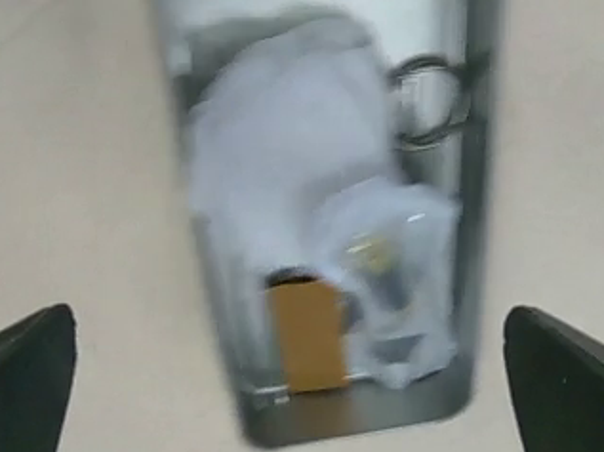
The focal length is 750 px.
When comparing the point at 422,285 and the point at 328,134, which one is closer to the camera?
the point at 328,134

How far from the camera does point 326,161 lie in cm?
21.3

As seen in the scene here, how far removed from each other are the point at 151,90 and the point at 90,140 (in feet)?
0.081

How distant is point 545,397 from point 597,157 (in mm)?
145

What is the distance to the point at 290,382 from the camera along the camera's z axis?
0.291 m

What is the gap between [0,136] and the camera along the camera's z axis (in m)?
0.219

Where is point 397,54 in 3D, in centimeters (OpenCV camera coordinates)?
(2.8, -5.0, 22.1)

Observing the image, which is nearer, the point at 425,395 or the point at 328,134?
the point at 328,134

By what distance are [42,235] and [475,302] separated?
0.514 feet

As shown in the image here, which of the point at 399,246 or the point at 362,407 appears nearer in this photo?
the point at 399,246

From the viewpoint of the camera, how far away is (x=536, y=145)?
9.60 inches

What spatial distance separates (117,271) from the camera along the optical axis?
0.834ft

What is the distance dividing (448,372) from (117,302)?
130mm

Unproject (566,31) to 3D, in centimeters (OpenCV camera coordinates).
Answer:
(7.8, -5.7, 22.1)

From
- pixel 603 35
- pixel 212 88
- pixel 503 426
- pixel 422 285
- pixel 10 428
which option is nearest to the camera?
pixel 10 428

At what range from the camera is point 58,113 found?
0.218 m

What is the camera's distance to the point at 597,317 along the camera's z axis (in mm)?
299

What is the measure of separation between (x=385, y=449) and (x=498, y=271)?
104 mm

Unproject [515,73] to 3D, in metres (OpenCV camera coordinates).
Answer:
(0.064, -0.046, 0.227)

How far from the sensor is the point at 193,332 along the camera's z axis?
27.5cm

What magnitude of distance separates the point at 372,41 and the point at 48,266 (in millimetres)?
128

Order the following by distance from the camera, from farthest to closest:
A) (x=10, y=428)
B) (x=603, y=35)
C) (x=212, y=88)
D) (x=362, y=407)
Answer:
1. (x=362, y=407)
2. (x=603, y=35)
3. (x=212, y=88)
4. (x=10, y=428)

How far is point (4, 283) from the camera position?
9.84 inches
